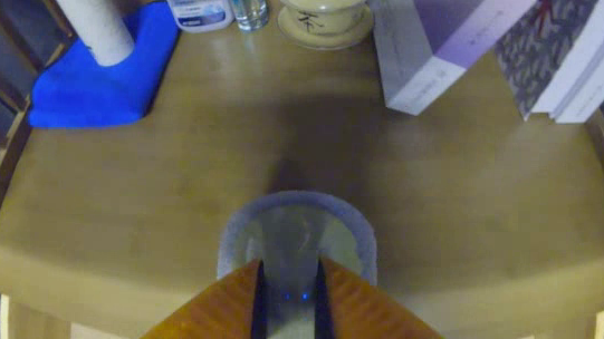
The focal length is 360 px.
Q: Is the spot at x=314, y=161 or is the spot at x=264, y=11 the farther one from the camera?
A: the spot at x=264, y=11
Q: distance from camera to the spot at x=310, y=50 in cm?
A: 30.3 cm
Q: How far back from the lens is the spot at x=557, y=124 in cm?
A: 24.7 cm
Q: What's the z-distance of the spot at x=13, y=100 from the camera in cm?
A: 25.7 cm
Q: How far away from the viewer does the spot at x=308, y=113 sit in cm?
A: 27.2 cm
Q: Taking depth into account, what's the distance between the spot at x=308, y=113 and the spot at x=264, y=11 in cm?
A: 13.3 cm
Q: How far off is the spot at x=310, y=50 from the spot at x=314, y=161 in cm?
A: 12.5 cm
